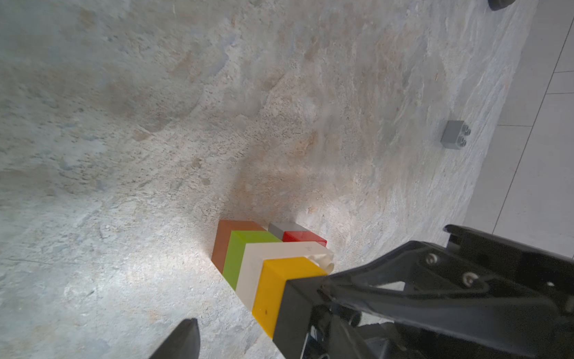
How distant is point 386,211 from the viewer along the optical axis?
0.313 meters

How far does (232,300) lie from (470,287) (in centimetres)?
15.3

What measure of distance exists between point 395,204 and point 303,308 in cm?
26.7

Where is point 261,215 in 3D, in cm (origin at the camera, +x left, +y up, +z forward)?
(2.1, -2.7, 17.9)

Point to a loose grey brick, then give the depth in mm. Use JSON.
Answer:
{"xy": [455, 134], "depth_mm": 357}

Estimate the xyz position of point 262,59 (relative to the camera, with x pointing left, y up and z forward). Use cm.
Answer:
(1.7, 7.1, 15.1)

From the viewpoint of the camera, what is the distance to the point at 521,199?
57.2cm

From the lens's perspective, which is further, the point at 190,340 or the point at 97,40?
the point at 97,40

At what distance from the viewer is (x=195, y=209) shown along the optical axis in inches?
5.61

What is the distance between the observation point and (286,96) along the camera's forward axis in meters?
0.169

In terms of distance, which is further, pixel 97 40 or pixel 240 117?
pixel 240 117

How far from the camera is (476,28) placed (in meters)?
0.339

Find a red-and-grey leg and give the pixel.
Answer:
(295,232)

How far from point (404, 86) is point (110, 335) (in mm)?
325

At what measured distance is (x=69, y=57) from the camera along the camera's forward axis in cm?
9.2

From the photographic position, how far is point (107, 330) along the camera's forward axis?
0.402 feet

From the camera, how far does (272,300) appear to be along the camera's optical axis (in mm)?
109

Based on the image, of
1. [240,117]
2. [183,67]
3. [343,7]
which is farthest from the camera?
[343,7]

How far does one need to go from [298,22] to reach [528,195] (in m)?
0.674
